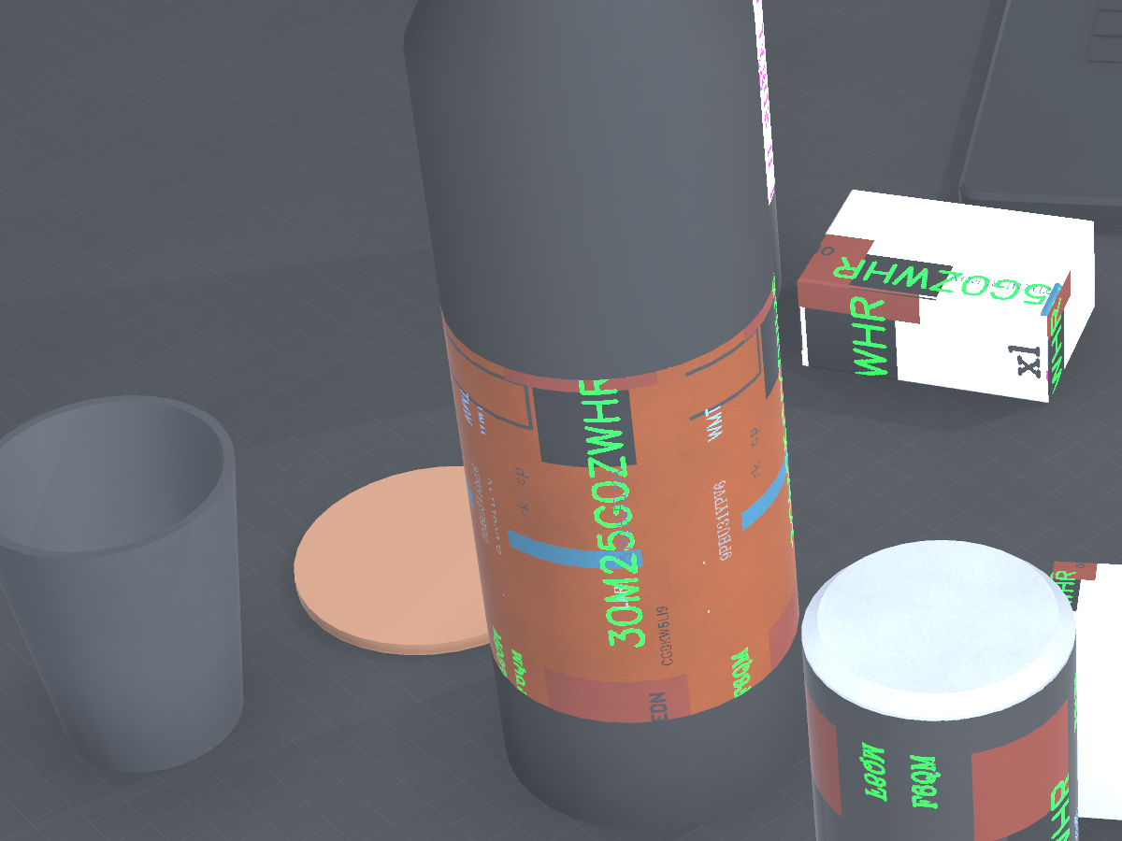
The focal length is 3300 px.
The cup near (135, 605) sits 36 in from the camera.
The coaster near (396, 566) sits 40 in from the camera.
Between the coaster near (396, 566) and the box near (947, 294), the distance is 8 in.
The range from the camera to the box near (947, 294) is 42 in.
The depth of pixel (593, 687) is 35 in.
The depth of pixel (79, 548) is 39 in.
